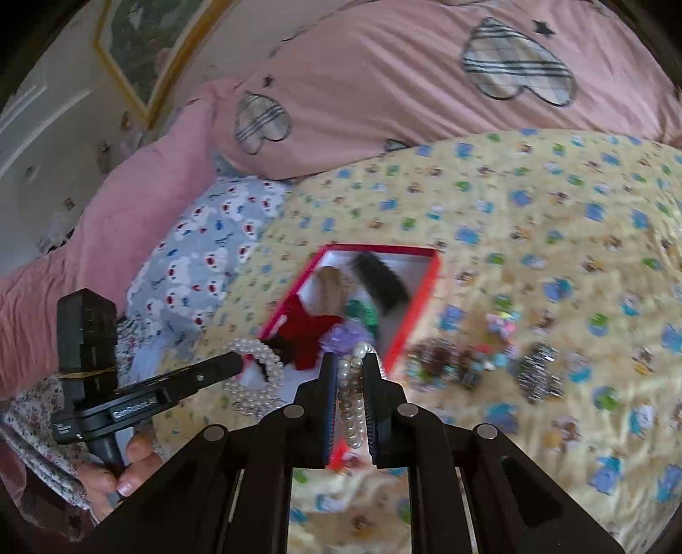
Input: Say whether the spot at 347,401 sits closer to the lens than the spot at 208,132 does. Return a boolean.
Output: true
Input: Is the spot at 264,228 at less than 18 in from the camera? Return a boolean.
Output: false
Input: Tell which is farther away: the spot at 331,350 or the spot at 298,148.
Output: the spot at 298,148
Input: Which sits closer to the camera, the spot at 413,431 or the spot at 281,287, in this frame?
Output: the spot at 413,431
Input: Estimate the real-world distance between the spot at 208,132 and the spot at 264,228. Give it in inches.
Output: 16.5 in
